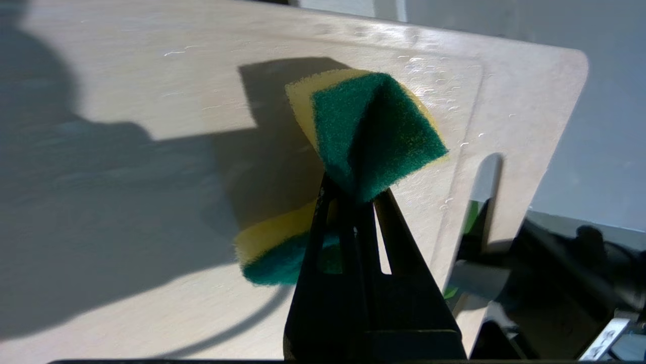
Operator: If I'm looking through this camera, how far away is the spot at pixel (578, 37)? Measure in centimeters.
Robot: 39.1
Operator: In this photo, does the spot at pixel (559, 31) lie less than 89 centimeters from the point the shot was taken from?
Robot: Yep
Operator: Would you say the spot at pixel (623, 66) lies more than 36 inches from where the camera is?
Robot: Nope
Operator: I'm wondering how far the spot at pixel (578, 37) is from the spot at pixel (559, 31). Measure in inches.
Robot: 0.9
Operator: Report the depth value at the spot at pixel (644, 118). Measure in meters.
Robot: 0.395
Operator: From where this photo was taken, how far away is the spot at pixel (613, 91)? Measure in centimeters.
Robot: 39.8
